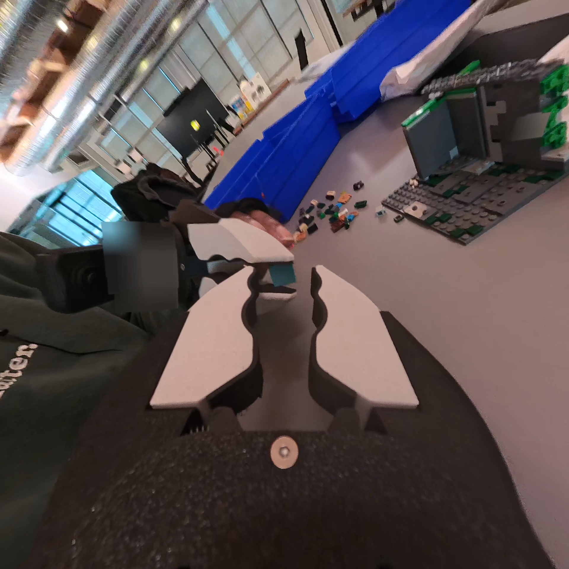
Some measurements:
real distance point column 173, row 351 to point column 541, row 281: 8.4 inches.
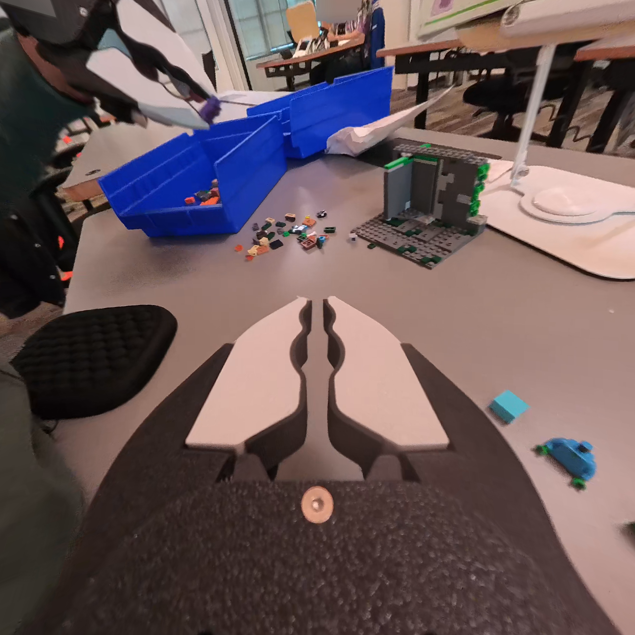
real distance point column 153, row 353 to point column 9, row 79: 11.1 inches.
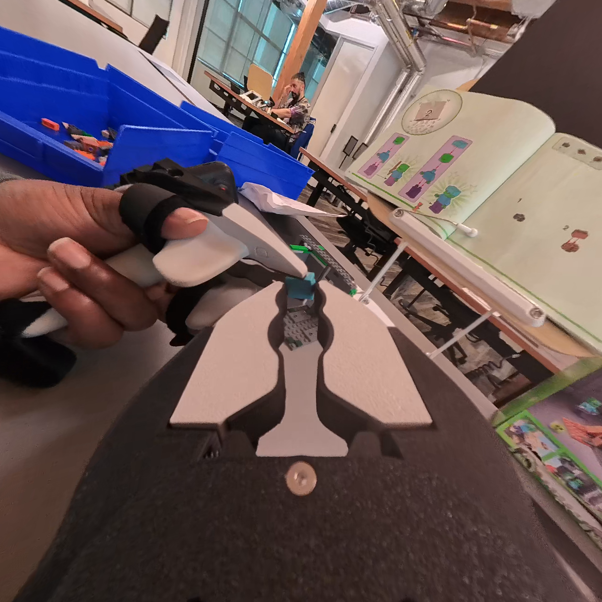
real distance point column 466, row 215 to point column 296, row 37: 196.1 inches.
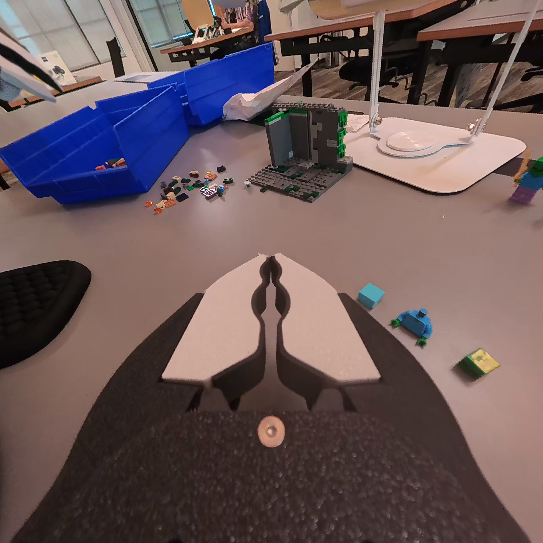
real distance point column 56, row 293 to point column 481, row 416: 14.3 inches.
